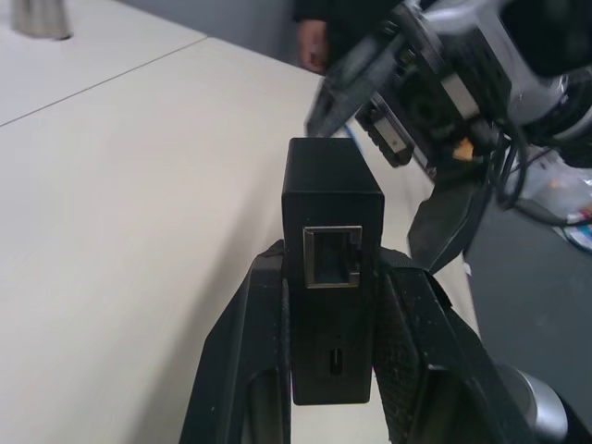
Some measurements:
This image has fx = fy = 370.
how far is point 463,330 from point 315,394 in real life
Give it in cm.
4.1 cm
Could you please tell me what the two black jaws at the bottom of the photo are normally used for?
Grasping and holding things
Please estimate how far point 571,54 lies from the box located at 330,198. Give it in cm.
12.7 cm
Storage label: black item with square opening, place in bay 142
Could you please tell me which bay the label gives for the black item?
Bay 142
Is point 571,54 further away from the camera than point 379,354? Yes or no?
Yes
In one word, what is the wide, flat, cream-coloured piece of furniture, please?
Table
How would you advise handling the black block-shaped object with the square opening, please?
Gently, without squeezing hard
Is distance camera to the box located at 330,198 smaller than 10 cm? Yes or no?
Yes
